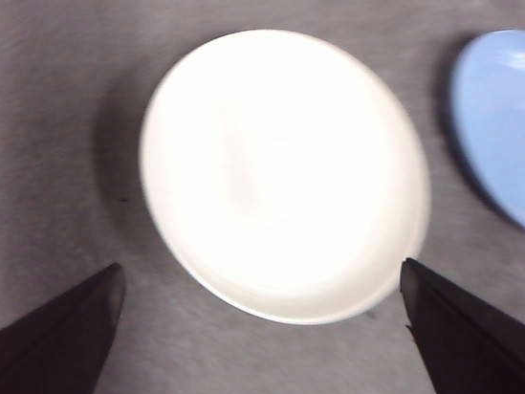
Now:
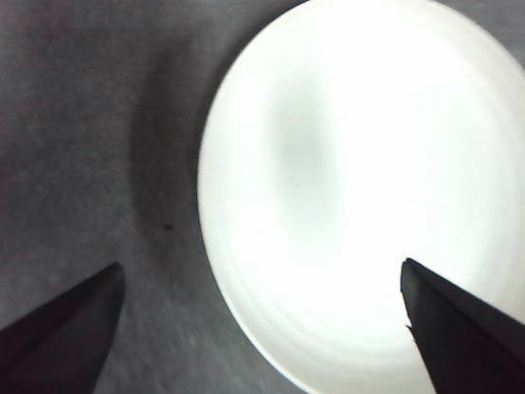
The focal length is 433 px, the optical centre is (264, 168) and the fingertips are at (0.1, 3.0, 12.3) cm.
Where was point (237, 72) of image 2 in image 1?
[167, 89]
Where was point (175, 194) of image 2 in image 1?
[127, 176]
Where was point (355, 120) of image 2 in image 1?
[261, 121]
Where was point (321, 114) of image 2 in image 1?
[235, 118]
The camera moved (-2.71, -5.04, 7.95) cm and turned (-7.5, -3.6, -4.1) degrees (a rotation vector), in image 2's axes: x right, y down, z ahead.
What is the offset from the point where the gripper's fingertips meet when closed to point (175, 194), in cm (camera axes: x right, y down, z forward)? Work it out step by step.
In image 1: (127, 176)
Lens distortion: small
With the camera's turn undone = (127, 176) rotated by (7.5, 3.6, 4.1) degrees = (157, 111)
Disparity in y = 111 - 194 = -83 px
Pixels from centre = 111 - 168 = -57 px
Depth = (focal length × move down - pixels from centre × move ahead) / disparity = (433 × (-5.04) - (-57) × 7.95) / (-83) = (-2182.32 - (-453.15)) / (-83) = -1729.17 / (-83) = 20.8 cm
Right of the camera = (x - centre x) × depth / focal length = (175 - 264) × 20.8 / 433 = -4.3 cm
Down from the camera = (y - centre y) × depth / focal length = (194 - 168) × 20.8 / 433 = 1.2 cm
From the fingertips = (right, down, depth) - fingertips = (-4.3, 1.2, 20.8) - (0.1, 3.0, 12.3) = (-4.4, -1.8, 8.5) cm
Between the fingers? no
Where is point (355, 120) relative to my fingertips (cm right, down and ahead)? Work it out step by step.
In image 1: (261, 121)
Lens distortion: small
With the camera's turn undone = (261, 121) rotated by (7.5, 3.6, 4.1) degrees = (294, 63)
Disparity in x = 294 - 355 = -61 px
Pixels from centre = 294 - 264 = 30 px
Depth = (focal length × move right - pixels from centre × move ahead) / disparity = (433 × (-2.71) - 30 × 7.95) / (-61) = (-1173.43 - 238.5) / (-61) = -1411.93 / (-61) = 23.1 cm
Right of the camera = (x - centre x) × depth / focal length = (355 - 264) × 23.1 / 433 = 4.9 cm
Down from the camera = (y - centre y) × depth / focal length = (120 - 168) × 23.1 / 433 = -2.6 cm
From the fingertips = (right, down, depth) - fingertips = (4.9, -2.6, 23.1) - (0.1, 3.0, 12.3) = (4.8, -5.6, 10.8) cm
Between the fingers? no
